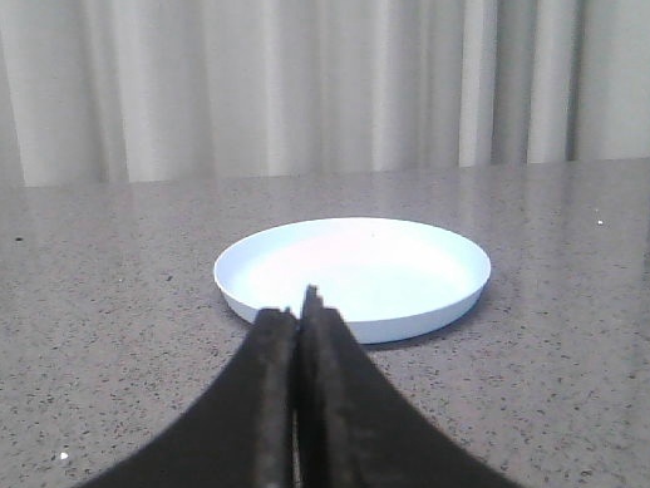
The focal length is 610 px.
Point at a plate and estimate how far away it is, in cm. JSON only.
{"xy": [353, 275], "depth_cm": 44.7}
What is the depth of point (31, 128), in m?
0.740
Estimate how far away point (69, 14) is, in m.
0.721
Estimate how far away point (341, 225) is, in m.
0.512
